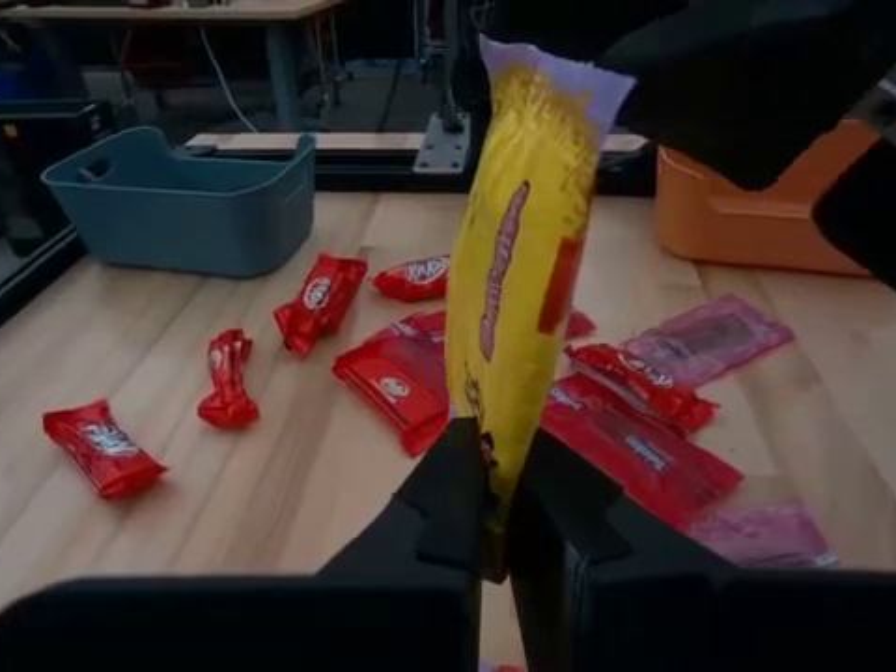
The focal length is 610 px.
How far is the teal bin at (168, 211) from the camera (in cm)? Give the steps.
True span ≈ 20.2 cm
Edge pixels: (54, 196), (313, 208)
Span in the image = sqrt((313 - 54)^2 + (208 - 196)^2) = 259 px
Depth = focal length * true span / span in the image = 610 * 20.2 / 259 = 47.6 cm
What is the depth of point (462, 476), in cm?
8.0
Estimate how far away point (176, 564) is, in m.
0.283
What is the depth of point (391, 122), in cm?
327.5
